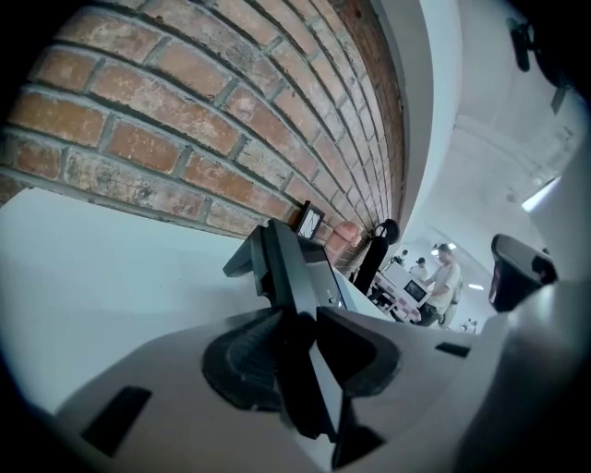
Prompt: Note to self: check how much farther point [354, 147] is from the camera than point [237, 245].
A: 3 in
B: 6 in
Response: A

Prompt: Note to self: check how much farther point [326, 183] is from the camera than point [214, 236].
A: 5 in
B: 13 in
C: 8 in
Response: A

Prompt: Note to self: check how much farther point [369, 202] is from the camera than point [357, 136].
A: 6 in
B: 12 in
C: 23 in
D: 45 in
Response: B

Prompt: What distance separates point [326, 183] from point [354, 147]?
A: 11 in
B: 6 in
Response: B

Prompt: Calculate the distance from point [369, 202] to point [357, 136].
A: 29 in
B: 15 in
Response: B

Prompt: What's the depth to point [334, 173]?
A: 30 in
B: 65 in
C: 14 in
Response: C

